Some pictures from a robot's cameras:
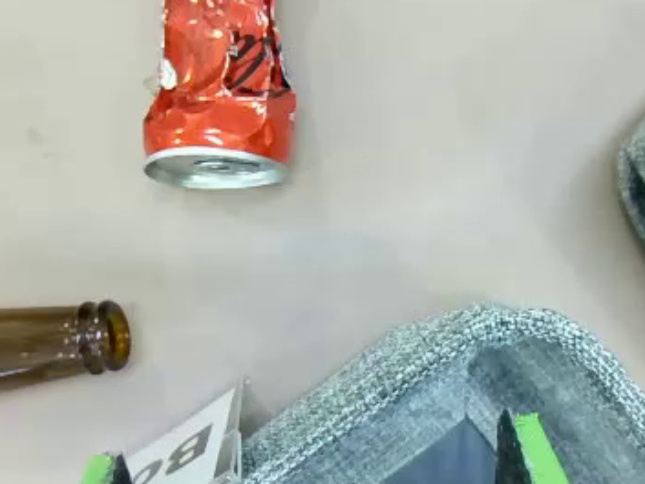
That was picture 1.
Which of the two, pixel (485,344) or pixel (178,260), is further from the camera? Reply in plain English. My answer is pixel (178,260).
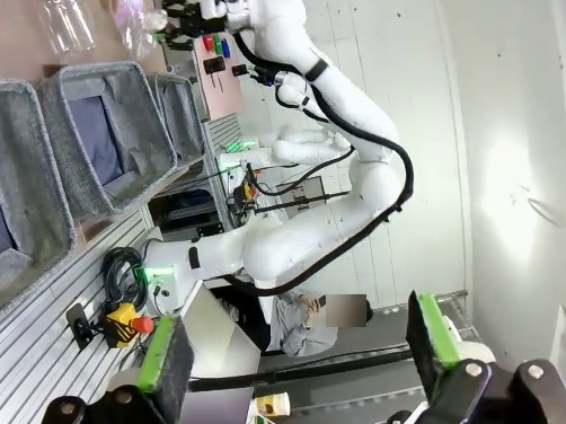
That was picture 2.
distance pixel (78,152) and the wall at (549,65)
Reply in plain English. It comes to 2.407 m.
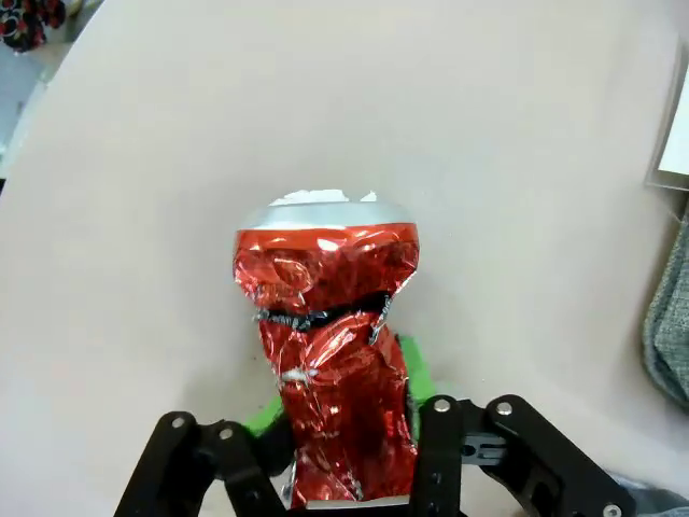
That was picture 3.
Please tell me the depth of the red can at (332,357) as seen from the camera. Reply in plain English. Somewhere near 0.112 m.
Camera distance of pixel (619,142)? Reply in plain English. About 0.152 m.
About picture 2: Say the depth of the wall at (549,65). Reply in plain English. 1.887 m, roughly.
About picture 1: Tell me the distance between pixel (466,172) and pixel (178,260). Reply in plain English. I get 0.119 m.
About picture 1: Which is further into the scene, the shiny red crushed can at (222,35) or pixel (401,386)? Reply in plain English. It would be the shiny red crushed can at (222,35).
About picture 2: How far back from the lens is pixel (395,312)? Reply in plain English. Its depth is about 3.908 m.
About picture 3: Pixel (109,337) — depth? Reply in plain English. The depth is 0.159 m.
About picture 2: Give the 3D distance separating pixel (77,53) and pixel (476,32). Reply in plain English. Best guess: 2.926 m.
